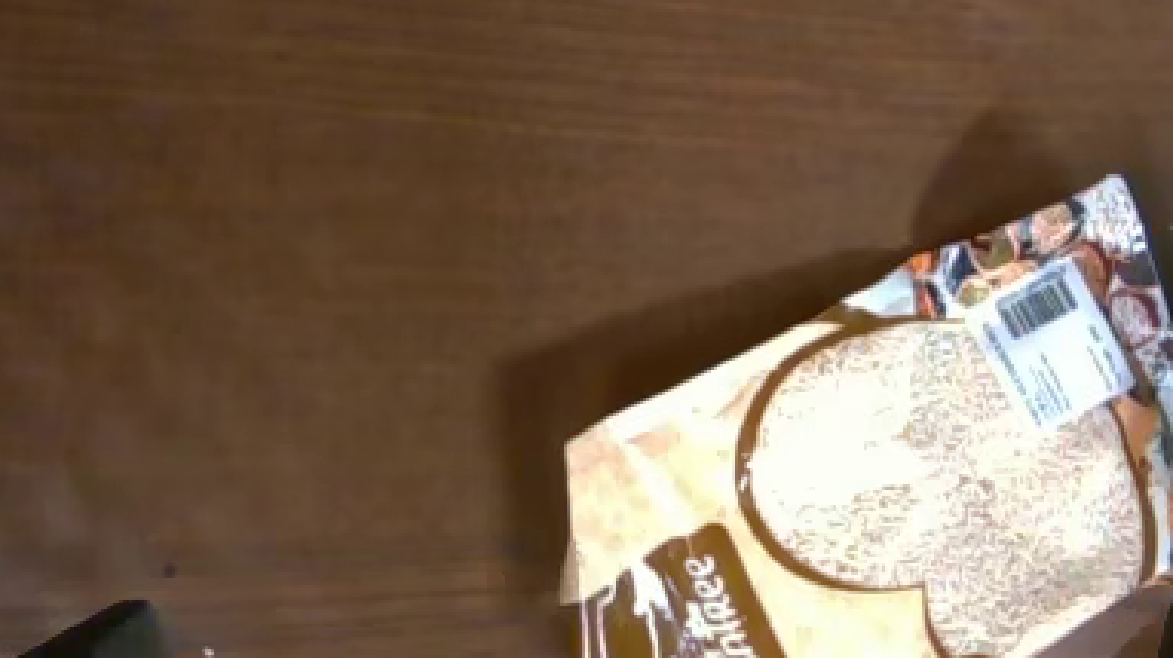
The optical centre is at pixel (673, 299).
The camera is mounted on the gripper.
From the gripper camera's point of view, where exactly is the barcode label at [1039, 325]? Please answer with x, y, z in cm using the axes x right, y down, z forward.
=> (12.3, 0.9, 33.2)
